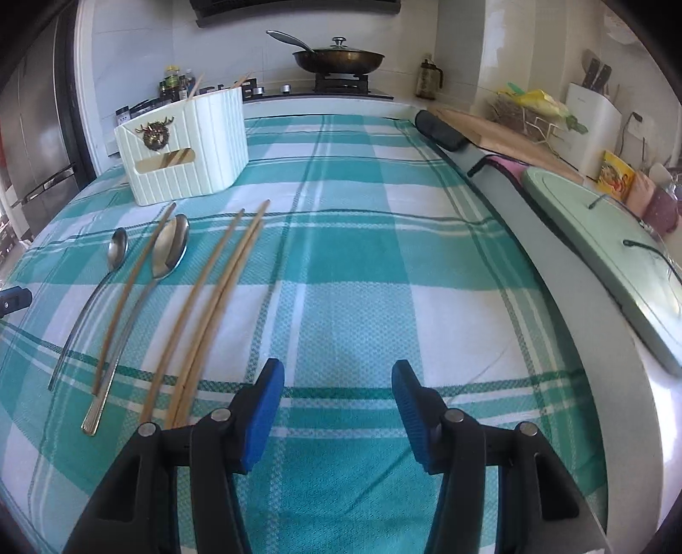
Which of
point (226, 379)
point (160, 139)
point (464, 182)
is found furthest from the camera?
point (464, 182)

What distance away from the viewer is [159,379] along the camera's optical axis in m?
0.13

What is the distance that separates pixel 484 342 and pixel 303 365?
115 mm

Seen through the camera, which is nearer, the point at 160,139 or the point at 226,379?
the point at 226,379

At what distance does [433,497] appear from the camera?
0.09m

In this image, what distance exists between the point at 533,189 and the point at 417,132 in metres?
0.42

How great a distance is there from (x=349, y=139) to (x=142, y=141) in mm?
352

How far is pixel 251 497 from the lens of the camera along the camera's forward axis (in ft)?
0.30

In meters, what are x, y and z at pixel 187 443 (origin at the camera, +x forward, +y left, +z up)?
(0.064, 0.048, -0.048)

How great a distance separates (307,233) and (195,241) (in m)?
0.11

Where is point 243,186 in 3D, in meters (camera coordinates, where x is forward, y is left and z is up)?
(0.288, 0.114, 0.133)

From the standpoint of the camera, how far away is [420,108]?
19.53 inches

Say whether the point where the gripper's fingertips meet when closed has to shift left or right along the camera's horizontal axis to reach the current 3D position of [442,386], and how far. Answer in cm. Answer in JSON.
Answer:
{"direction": "right", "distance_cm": 5.8}

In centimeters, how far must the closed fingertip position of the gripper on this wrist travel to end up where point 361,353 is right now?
2.2

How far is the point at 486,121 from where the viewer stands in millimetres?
400

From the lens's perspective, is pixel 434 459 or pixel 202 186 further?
pixel 202 186

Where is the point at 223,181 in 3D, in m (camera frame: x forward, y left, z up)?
(0.274, 0.137, 0.137)

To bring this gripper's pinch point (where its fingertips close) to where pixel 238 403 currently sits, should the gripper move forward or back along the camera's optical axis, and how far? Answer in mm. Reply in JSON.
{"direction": "back", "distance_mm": 48}

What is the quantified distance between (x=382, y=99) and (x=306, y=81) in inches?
23.10

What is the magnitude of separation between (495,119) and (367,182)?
60.4cm

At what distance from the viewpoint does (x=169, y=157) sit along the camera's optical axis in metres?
0.23

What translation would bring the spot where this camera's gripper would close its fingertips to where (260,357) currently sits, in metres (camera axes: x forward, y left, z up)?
(0.014, 0.045, 0.000)

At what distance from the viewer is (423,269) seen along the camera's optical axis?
19.2cm

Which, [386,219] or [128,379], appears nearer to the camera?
[128,379]

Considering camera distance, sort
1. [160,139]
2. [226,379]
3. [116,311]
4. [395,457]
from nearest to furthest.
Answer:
[395,457] < [226,379] < [116,311] < [160,139]

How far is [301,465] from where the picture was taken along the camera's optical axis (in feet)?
0.34

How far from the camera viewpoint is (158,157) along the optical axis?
0.23 metres
